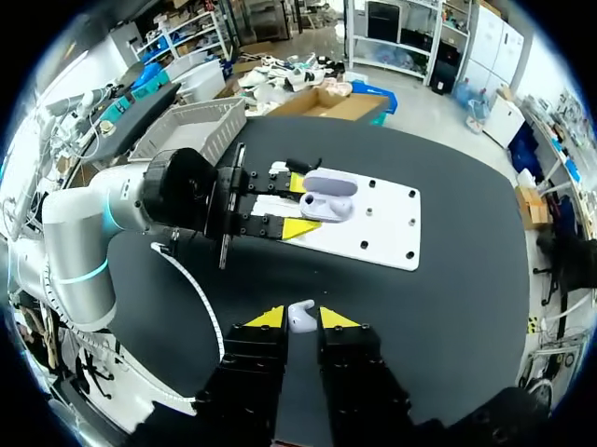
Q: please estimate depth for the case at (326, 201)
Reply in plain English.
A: 17.0 centimetres or so.
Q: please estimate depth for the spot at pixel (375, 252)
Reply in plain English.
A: 29.6 centimetres or so.
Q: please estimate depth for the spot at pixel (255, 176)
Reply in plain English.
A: 19.0 centimetres or so.
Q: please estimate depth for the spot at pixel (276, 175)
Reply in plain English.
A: 18.9 centimetres or so.
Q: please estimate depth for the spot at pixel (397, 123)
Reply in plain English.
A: 148.3 centimetres or so.
